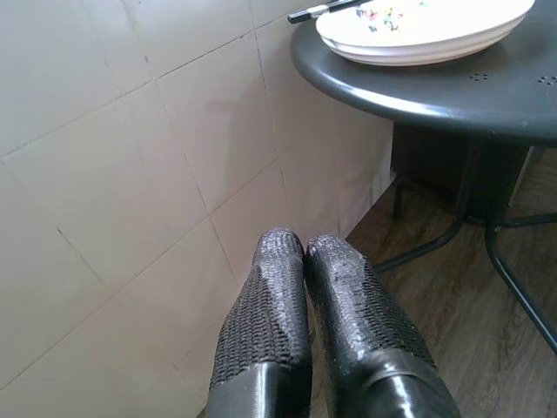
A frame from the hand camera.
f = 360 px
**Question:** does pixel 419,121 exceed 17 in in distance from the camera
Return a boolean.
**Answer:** false

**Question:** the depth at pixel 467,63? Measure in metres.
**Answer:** Depth: 0.342 m.

